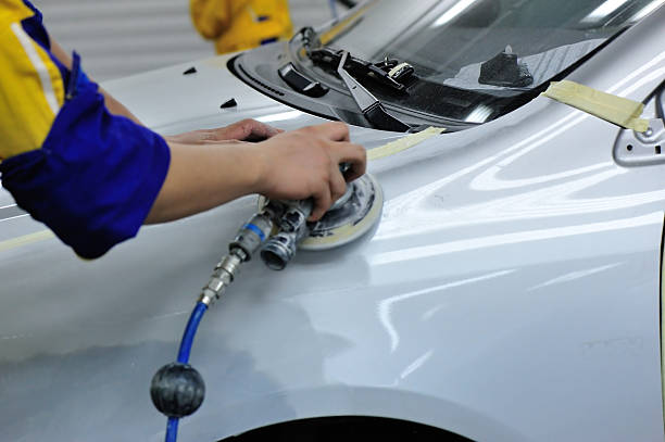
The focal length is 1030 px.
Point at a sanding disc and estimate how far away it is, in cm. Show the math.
Position in the image: (348, 216)
Opposite edges: (301, 249), (380, 187)
Span in the image = √((380 - 301)² + (249 - 187)²) = 100 px
Actual span ≈ 14.1 cm
Depth = focal length × actual span / span in the image = 1030 × 14.1 / 100 = 145.2 cm
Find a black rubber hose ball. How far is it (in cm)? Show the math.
Position in the image: (177, 390)
Opposite edges: (150, 386), (204, 393)
Span in the image = √((204 - 150)² + (393 - 386)²) = 54 px
Actual span ≈ 6.6 cm
Depth = focal length × actual span / span in the image = 1030 × 6.6 / 54 = 125.9 cm
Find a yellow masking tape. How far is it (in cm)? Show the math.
Position in the image: (599, 104)
Opposite edges: (549, 87), (648, 122)
Span in the image = √((648 - 549)² + (122 - 87)²) = 105 px
Actual span ≈ 15.0 cm
Depth = focal length × actual span / span in the image = 1030 × 15.0 / 105 = 147.1 cm
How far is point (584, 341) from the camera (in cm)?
139.3
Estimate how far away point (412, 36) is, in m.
1.92
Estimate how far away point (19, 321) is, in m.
1.44
